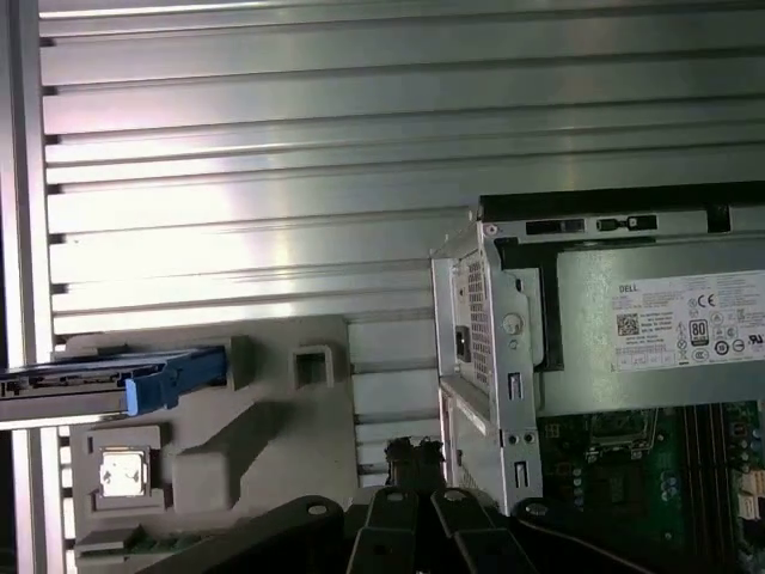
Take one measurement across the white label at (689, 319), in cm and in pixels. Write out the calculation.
Real size ≈ 4.1 cm
Endpoints: (686, 276), (693, 365)
Size in pixels = √((693 − 686)² + (365 − 276)²) = 89 px
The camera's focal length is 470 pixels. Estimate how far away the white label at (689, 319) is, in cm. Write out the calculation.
Distance = focal length × real size / size in pixels = 470 × 4.1 / 89 = 21.7 cm
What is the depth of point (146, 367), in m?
0.23
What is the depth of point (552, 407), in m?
0.21
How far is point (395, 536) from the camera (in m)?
0.09
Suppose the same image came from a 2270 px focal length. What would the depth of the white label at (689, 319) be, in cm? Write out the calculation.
Distance = focal length × real size / size in pixels = 2270 × 4.1 / 89 = 104.6 cm
